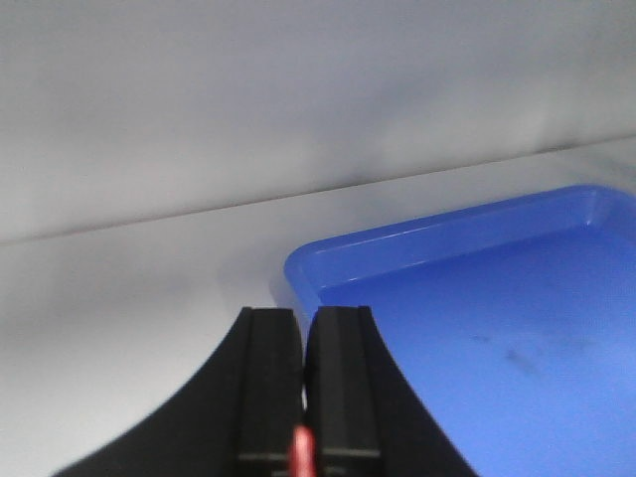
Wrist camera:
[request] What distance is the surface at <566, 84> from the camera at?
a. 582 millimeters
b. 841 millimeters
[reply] a. 582 millimeters
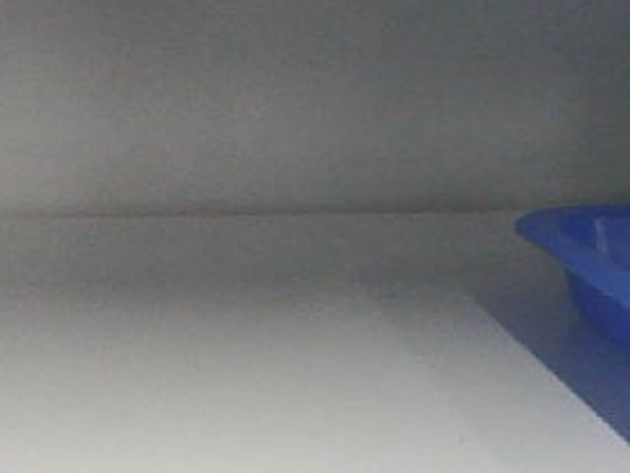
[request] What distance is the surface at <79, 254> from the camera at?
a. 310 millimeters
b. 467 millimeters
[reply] b. 467 millimeters
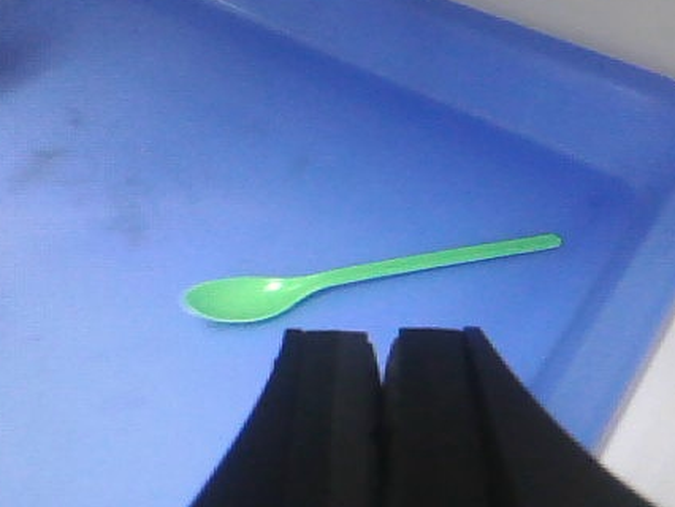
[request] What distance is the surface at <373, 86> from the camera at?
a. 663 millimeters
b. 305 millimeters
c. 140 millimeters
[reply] b. 305 millimeters
